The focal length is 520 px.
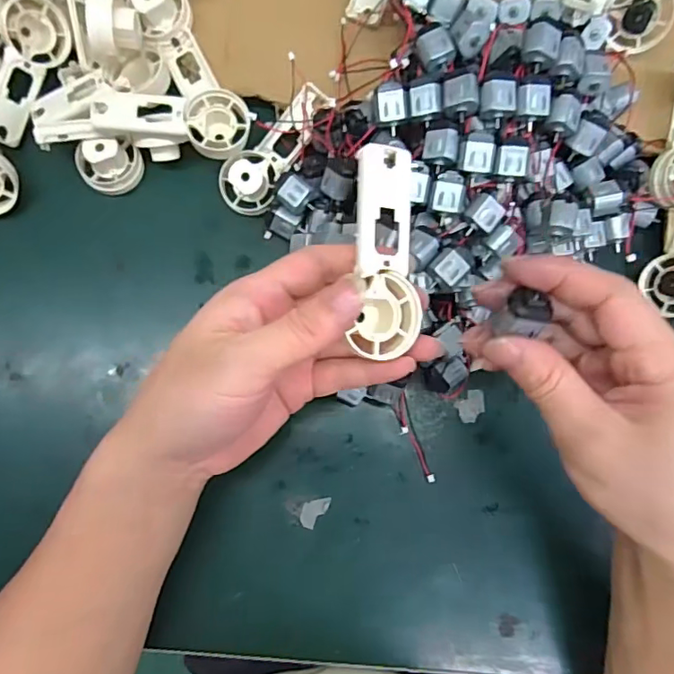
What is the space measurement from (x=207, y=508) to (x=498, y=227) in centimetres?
24.4

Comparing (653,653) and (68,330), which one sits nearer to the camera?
(653,653)

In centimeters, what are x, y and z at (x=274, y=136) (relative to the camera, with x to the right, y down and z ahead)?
(-4.2, -13.3, 35.6)

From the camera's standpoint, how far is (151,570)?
0.870 feet

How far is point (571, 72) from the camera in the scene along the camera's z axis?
1.006 ft

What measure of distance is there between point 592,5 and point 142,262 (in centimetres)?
31.8

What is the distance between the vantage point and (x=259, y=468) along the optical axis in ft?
1.097

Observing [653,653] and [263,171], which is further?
[263,171]

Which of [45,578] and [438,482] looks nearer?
[45,578]

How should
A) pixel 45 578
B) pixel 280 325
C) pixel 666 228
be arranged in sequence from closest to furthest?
pixel 280 325
pixel 45 578
pixel 666 228

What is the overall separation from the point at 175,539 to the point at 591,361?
224 millimetres

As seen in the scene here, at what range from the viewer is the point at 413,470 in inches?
13.25

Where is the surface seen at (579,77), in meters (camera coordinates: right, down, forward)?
(0.139, -0.149, 0.309)

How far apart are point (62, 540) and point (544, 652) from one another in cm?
29.0

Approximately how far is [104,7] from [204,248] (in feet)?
0.482

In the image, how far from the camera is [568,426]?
21.9 centimetres

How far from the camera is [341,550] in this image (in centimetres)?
32.6

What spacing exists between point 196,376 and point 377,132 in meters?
0.199

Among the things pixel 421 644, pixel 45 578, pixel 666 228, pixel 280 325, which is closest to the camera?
pixel 280 325

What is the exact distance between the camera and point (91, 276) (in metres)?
0.348

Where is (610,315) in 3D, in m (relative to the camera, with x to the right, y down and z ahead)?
(0.110, -0.008, 0.213)

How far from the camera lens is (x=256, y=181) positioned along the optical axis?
1.103 ft

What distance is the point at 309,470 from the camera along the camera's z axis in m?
0.336
